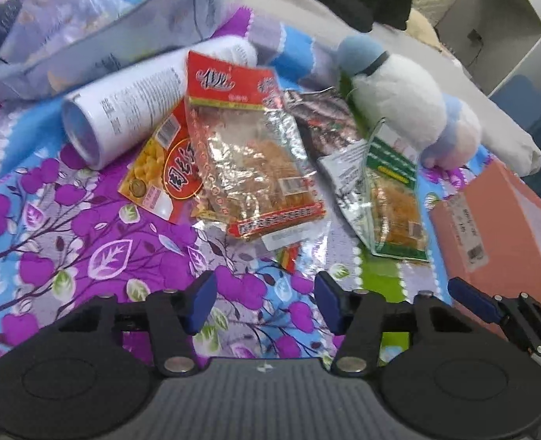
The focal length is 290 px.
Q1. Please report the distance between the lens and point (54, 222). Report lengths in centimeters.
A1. ~14.1 centimeters

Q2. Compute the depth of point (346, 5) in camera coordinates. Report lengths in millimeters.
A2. ~462 millimeters

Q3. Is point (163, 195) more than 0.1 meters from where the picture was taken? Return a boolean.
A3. true

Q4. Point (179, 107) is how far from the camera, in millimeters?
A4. ~203 millimeters

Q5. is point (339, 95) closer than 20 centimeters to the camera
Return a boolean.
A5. false

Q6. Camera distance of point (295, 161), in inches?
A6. ~9.8 inches

